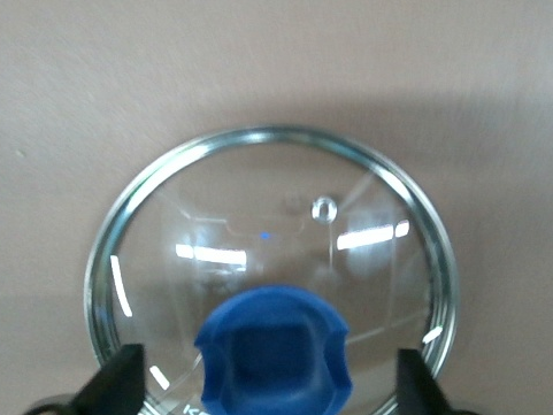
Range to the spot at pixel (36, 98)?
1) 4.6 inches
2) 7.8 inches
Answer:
2)
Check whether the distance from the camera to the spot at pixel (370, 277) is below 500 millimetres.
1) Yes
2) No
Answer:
1)
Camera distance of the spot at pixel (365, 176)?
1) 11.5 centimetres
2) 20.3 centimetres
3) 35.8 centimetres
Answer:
2)
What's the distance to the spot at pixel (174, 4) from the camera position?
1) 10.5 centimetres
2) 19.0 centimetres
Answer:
2)
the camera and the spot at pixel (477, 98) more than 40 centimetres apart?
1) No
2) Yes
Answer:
1)
